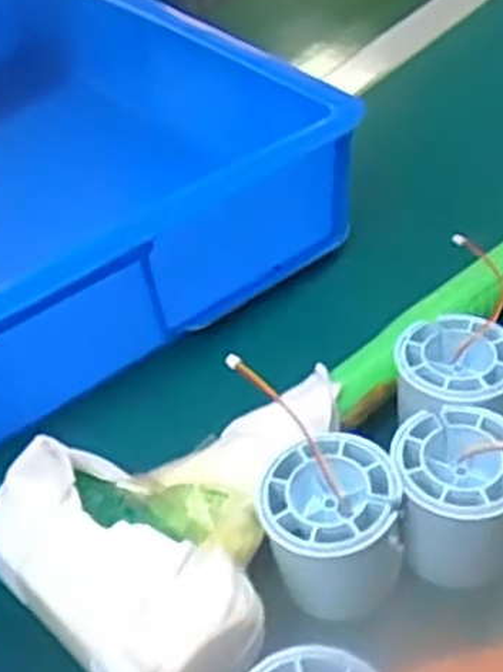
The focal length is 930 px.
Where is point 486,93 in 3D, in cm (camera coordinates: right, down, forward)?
(22.7, -23.4, 87.5)

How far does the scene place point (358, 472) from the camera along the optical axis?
36.8 cm

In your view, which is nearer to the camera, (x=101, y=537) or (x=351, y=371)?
(x=101, y=537)

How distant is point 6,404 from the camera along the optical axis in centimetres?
45.2

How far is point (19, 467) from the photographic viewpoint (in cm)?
37.3

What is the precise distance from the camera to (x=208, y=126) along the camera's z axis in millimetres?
588

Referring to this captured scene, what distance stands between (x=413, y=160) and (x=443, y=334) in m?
0.512

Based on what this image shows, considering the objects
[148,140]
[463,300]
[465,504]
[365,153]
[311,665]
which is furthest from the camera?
[365,153]

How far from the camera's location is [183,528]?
1.201 ft

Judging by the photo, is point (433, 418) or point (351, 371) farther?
point (351, 371)

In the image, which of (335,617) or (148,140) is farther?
(148,140)

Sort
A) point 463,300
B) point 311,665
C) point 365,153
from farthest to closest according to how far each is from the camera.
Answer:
point 365,153
point 463,300
point 311,665

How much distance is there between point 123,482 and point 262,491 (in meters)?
0.058

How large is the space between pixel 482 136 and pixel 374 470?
62.8 cm

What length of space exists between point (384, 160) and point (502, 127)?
5.17 inches

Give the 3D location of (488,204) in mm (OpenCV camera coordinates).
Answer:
(250, -139, 968)

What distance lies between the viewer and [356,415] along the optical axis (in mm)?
425

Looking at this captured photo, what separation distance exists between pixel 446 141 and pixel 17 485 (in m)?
0.642

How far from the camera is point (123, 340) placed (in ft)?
1.560

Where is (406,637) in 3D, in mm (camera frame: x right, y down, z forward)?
(63, 121, 391)

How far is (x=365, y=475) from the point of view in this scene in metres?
0.367

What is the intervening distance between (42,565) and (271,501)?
0.090m

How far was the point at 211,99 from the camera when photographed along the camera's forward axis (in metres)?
0.587
